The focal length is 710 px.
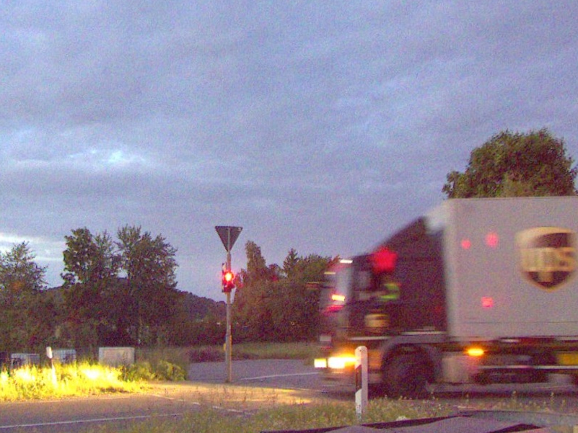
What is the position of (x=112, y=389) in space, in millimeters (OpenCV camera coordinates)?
(-4166, 3957, 16313)

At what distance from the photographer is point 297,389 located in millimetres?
17519

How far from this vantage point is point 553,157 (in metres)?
43.4

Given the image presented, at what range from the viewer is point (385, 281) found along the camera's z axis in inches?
703

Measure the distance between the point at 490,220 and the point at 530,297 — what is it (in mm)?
1729

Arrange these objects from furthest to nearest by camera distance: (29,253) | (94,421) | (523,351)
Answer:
(29,253), (523,351), (94,421)

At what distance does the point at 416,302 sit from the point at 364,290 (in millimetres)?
1083

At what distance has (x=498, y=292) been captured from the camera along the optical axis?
1570 centimetres

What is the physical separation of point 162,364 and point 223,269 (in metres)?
3.20

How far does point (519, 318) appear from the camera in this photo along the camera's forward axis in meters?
15.6

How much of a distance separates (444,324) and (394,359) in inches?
49.9

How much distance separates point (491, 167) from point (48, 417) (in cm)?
3542

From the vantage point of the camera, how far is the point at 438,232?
15980mm

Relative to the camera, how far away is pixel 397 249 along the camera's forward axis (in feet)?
52.7

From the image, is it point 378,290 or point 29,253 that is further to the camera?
point 29,253

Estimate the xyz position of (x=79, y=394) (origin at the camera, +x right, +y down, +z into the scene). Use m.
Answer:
(-4.55, 3.72, 14.76)

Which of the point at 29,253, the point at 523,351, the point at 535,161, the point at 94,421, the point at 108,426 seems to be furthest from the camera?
the point at 29,253

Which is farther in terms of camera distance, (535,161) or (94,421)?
(535,161)

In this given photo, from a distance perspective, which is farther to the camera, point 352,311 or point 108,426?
point 352,311

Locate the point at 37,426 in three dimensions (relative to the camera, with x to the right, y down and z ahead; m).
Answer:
(-3.64, 2.94, 9.72)

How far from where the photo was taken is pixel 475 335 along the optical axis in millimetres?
15488

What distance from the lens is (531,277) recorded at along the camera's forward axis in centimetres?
1583

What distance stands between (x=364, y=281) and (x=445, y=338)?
6.48 feet
